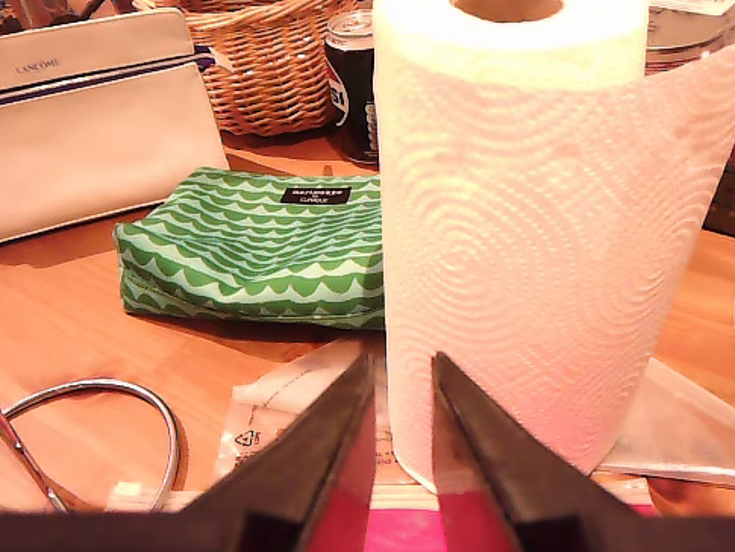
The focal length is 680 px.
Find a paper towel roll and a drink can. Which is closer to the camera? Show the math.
Paper towel roll: at (552, 175), depth ≈ 19.8 cm
Drink can: at (349, 44), depth ≈ 51.8 cm
Compare the depths: 19.8 < 51.8
Closer to the camera: paper towel roll
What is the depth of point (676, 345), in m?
0.385
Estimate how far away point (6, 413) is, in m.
0.392
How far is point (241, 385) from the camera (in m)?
0.391
